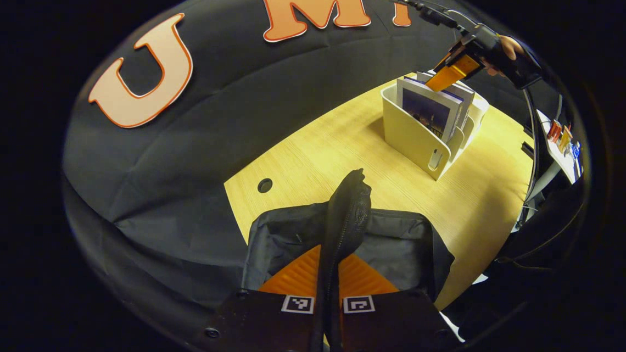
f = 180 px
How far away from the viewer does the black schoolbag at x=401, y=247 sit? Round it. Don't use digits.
Thirty centimetres
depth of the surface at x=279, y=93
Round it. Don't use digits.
Forty-seven centimetres
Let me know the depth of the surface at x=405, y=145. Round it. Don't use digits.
Forty-three centimetres
